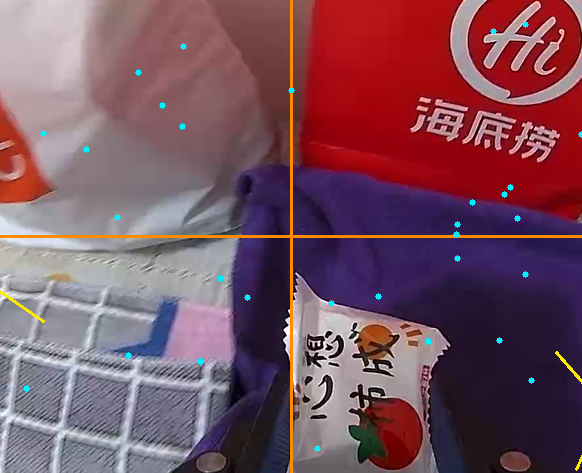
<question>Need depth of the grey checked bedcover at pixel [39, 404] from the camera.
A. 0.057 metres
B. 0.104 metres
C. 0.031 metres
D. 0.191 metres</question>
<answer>D.</answer>
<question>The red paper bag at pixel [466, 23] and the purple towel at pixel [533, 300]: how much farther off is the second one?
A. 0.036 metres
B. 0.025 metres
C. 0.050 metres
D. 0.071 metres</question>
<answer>D.</answer>
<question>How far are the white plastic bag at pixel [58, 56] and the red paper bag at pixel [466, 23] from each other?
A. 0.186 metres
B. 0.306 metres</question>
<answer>A.</answer>
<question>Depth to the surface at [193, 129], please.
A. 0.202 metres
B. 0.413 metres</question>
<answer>A.</answer>
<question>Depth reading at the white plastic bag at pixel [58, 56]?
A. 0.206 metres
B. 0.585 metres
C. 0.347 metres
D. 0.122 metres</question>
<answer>D.</answer>
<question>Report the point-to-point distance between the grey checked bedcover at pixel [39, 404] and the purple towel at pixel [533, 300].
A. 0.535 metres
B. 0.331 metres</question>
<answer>B.</answer>
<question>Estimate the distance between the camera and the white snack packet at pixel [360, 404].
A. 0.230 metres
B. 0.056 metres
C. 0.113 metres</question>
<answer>C.</answer>
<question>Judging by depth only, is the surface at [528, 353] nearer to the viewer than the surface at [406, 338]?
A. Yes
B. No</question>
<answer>B.</answer>
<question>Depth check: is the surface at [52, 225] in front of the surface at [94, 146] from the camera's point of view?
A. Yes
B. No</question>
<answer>B.</answer>
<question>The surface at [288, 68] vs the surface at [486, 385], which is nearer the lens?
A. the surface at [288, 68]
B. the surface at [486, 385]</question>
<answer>B.</answer>
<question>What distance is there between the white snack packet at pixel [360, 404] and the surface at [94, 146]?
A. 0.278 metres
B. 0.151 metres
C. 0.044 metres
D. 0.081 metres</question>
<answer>B.</answer>
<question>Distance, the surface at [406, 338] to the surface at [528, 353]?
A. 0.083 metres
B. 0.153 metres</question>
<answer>B.</answer>
